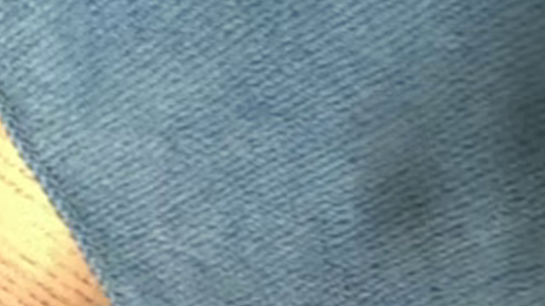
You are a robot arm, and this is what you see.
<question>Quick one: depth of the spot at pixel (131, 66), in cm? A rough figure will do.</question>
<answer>About 14 cm from the camera.</answer>
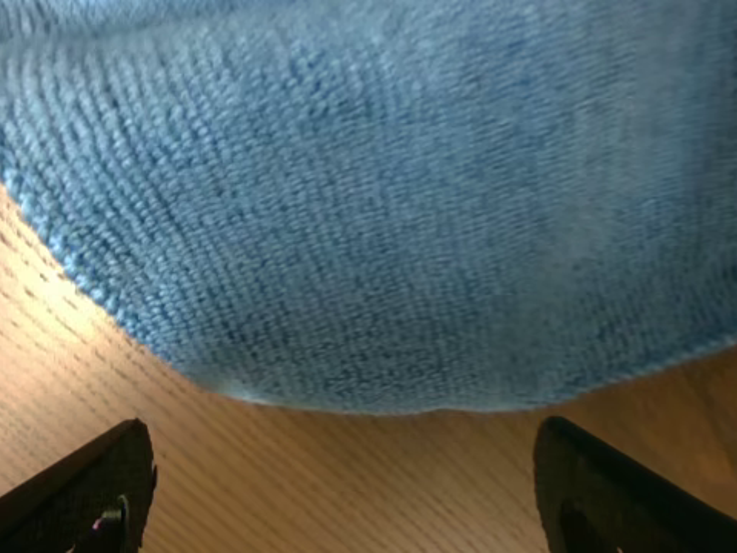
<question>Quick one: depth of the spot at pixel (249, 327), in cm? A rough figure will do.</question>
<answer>About 11 cm from the camera.</answer>
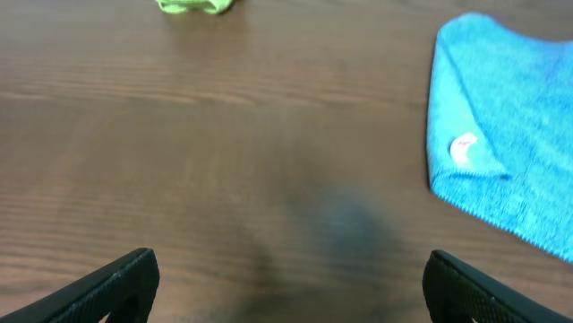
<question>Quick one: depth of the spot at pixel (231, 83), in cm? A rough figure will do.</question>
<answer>About 32 cm from the camera.</answer>
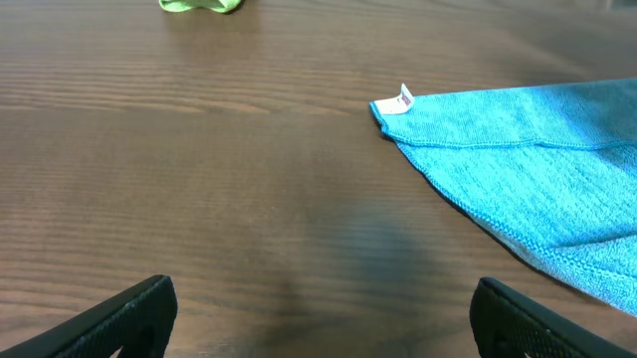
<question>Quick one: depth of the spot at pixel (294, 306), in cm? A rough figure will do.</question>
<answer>About 20 cm from the camera.</answer>
